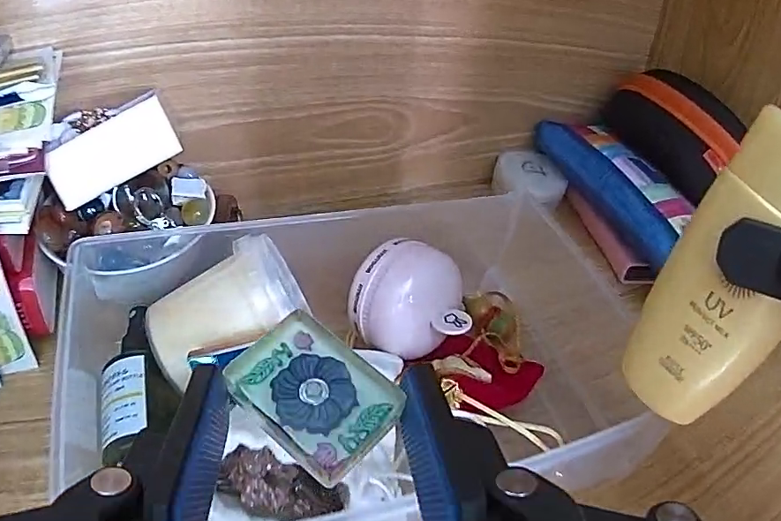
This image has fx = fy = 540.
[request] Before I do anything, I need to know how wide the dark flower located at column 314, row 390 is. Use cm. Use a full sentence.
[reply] The breadth of the dark flower located at column 314, row 390 is about 1.9 cm.
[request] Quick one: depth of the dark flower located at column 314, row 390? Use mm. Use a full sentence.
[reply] In this image, the depth of the dark flower located at column 314, row 390 is roughly 118 mm.
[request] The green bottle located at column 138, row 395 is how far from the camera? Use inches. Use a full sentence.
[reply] The z-distance from the camera to the green bottle located at column 138, row 395 is 8.6 in.
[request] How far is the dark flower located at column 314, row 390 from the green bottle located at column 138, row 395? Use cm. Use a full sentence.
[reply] In the real scene, the dark flower located at column 314, row 390 and the green bottle located at column 138, row 395 are separated by 13.0 cm, point to point.
